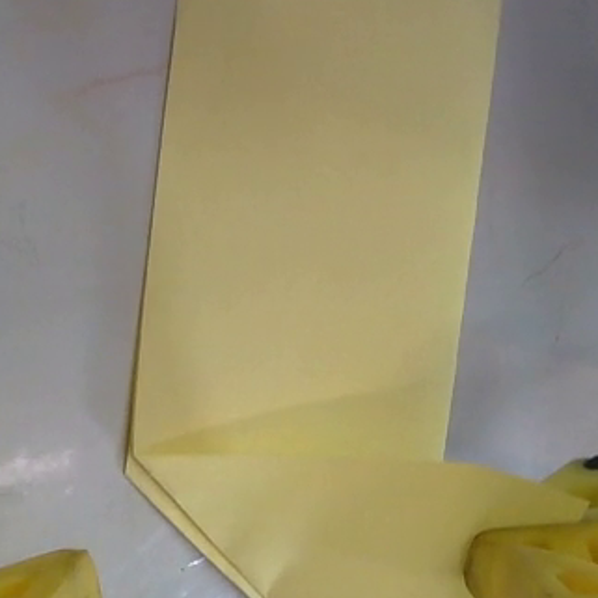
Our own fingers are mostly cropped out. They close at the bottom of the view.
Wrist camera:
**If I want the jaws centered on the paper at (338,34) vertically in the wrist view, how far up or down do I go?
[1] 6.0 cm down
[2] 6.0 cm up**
2

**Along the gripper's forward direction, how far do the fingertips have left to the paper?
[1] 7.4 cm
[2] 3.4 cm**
1

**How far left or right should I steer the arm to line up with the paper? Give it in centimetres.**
0.8 cm to the right.

